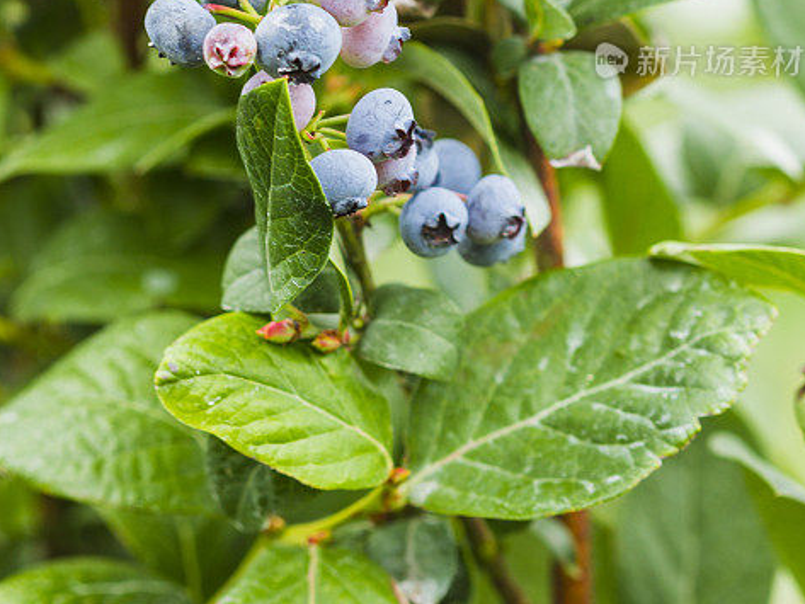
<question>Not the length, the width: how wide is the green leaf at (577, 388)? In centimetres, please.</question>
<answer>3.9</answer>
<question>longest dimension the green leaf at (577, 388)
In centimetres, please.</question>
<answer>6.7</answer>
<question>Identify the one closer to the camera: the green leaf at (577, 388) or the cluster of blueberries at (302, 46).</question>
<answer>cluster of blueberries</answer>
<question>Please give distance of the green leaf at (577, 388) from the cluster of blueberries at (302, 46). In centimetres, please.</question>
<answer>8.6</answer>
